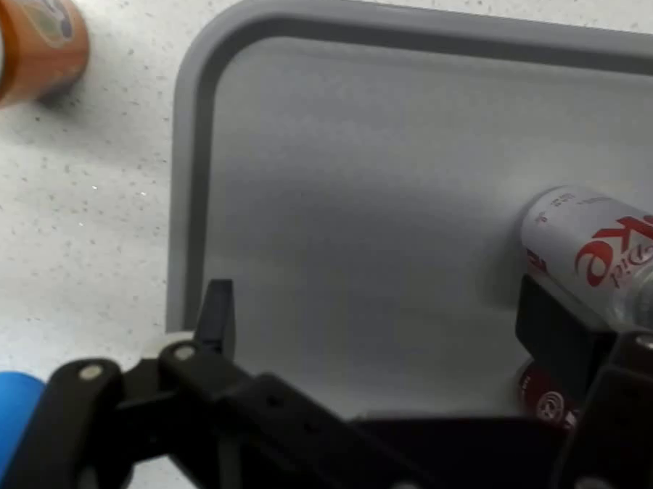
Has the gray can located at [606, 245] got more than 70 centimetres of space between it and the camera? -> No.
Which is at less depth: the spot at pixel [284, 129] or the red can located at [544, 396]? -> The closer one is the spot at pixel [284, 129].
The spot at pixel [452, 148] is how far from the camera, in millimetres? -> Close to 317 millimetres.
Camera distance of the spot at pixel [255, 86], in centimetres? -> I'd say 28.7 centimetres.
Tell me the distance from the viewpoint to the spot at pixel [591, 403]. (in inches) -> 3.6 inches.
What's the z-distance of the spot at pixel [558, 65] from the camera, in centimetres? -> 30.7 centimetres from the camera.
